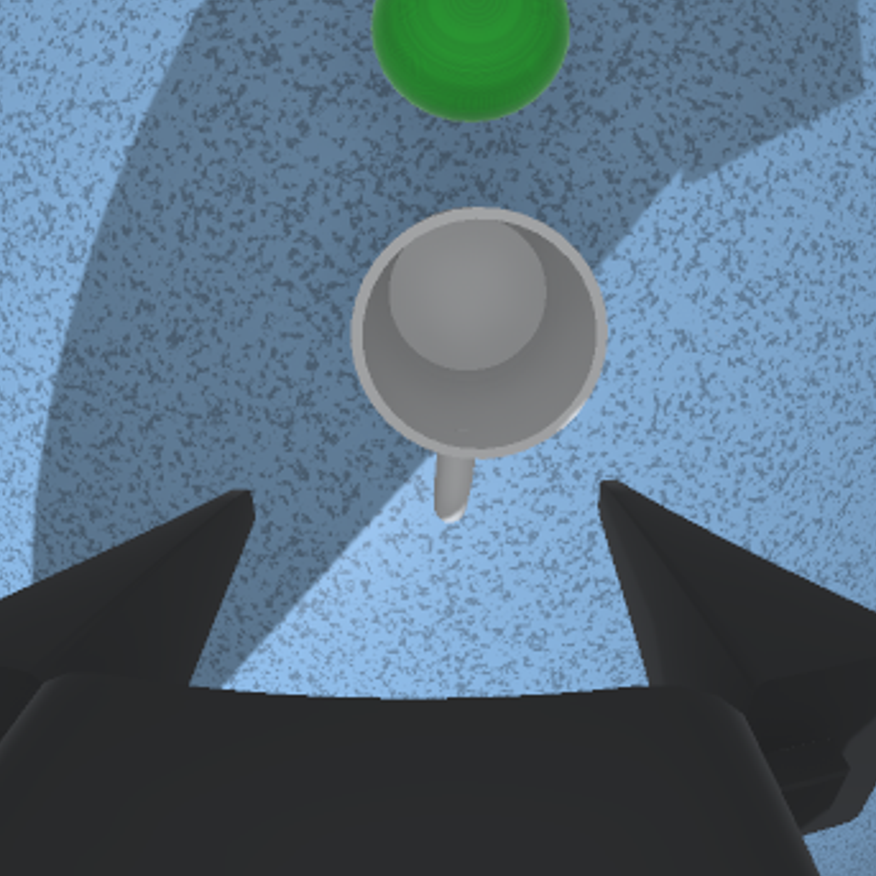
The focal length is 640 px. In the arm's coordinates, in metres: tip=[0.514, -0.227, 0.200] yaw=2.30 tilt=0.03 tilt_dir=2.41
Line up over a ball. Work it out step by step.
Ball: at (471, 26)
Where the gripper would land: (431, 361)
Error right in the picture ≈ 0.017 m
Error up in the picture ≈ 0.114 m
Picture right, in the arm's axes = (cos(yaw), sin(yaw)) = (cos(2.30), sin(2.30)) = (-0.666, 0.746)
Picture up, in the arm's axes = (-sin(yaw), cos(yaw)) = (-0.746, -0.666)
Move = error right × picture right + error up × picture up = 0.017 × (-0.666, 0.746) + 0.114 × (-0.746, -0.666) = (-0.096, -0.063) m
Goal = tip + move = (0.514, -0.227) + (-0.096, -0.063) = (0.418, -0.290) m
Length of the move = √((-0.096)² + (-0.063)²) = 0.115 m
Already lined up (within 0.02 m)? 0.115 ≥ 0.02, so no
